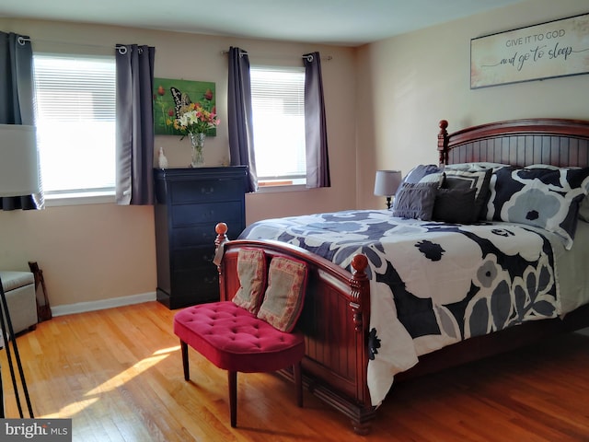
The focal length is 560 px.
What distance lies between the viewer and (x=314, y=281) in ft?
9.58

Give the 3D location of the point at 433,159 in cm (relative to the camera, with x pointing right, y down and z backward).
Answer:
(125, -55, -506)

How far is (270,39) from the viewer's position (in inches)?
212

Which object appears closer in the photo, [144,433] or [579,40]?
[144,433]

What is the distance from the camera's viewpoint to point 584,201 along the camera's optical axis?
11.1ft

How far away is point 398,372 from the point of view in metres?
2.64

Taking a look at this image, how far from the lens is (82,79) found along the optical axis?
4648mm

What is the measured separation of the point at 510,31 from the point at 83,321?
3.99m

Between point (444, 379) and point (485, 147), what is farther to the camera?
point (485, 147)

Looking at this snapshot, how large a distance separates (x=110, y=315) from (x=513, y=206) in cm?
320

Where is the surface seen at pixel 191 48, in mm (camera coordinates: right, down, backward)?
(-925, -1555, -5059)

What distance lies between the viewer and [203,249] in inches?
189

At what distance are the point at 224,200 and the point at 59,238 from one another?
1389 millimetres

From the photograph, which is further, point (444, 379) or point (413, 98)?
point (413, 98)

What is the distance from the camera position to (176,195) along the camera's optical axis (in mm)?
4656

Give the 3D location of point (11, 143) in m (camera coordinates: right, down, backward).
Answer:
(-1.01, -0.28, -2.00)

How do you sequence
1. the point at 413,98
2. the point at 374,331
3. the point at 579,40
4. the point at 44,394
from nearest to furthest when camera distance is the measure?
the point at 374,331 → the point at 44,394 → the point at 579,40 → the point at 413,98

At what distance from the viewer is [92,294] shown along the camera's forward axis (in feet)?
15.8

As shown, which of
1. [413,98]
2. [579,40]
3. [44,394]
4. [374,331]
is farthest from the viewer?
[413,98]

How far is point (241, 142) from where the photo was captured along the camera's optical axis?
523 centimetres

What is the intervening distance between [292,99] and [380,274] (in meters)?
3.38

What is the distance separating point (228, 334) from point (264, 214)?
2912mm

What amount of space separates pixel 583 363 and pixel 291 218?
203cm
